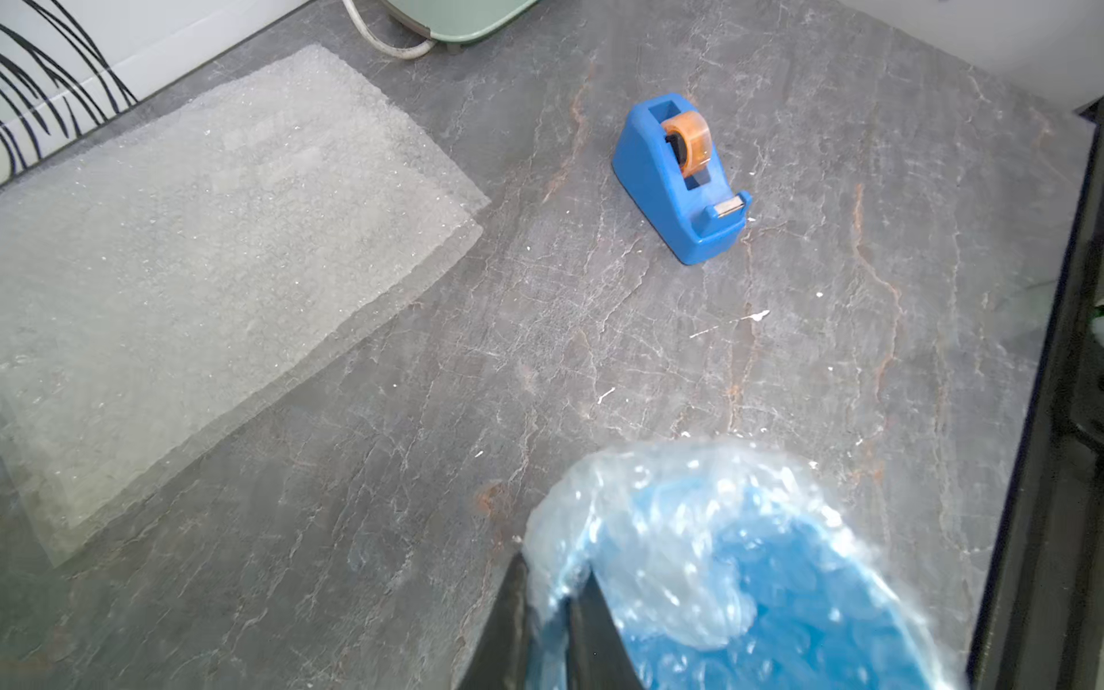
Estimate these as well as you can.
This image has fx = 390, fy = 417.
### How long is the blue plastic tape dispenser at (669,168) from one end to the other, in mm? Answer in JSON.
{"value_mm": 124}

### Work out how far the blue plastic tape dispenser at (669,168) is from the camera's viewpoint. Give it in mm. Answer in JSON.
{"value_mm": 285}

